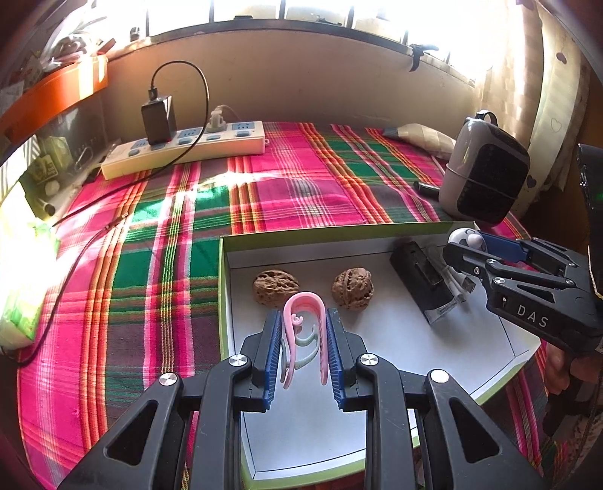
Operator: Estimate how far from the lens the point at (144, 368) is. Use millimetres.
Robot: About 115 millimetres
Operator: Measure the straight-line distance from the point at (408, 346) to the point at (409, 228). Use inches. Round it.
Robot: About 4 inches
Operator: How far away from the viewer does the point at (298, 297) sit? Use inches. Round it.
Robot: About 5 inches
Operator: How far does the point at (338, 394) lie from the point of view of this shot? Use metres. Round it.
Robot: About 0.07 metres
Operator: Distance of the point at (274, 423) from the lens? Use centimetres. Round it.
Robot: About 11 centimetres
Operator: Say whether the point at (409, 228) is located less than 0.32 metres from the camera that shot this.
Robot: Yes
